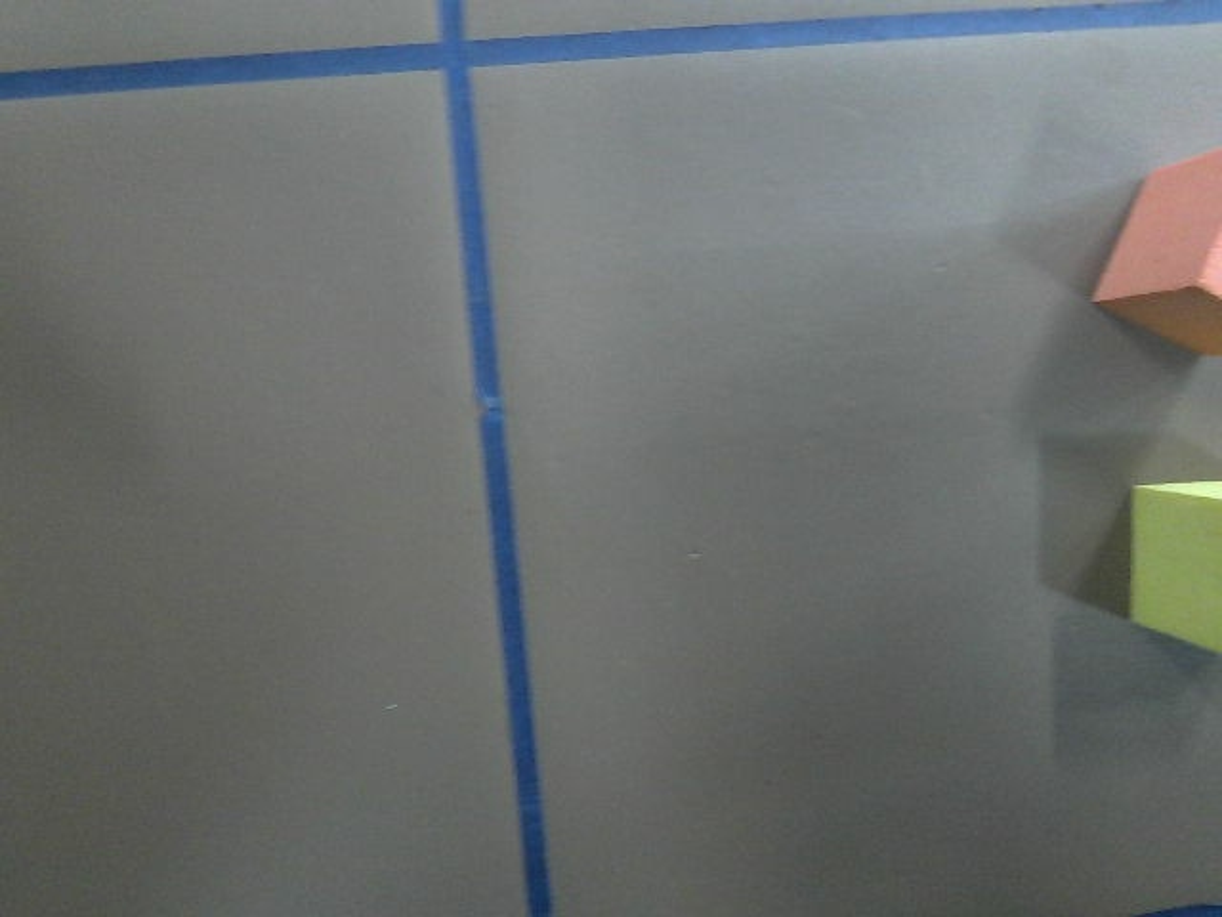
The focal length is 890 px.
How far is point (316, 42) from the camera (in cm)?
33.8
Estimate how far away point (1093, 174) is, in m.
0.374
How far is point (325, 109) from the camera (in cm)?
34.0
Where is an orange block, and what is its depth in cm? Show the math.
Pixel: (1159, 281)
Endpoints: (1158, 170), (1158, 333)
Apparent size = 333 - 170 = 163 px
Real size ≈ 6.7 cm
Distance from the camera = focal length × real size / apparent size = 890 × 6.7 / 163 = 36.6 cm
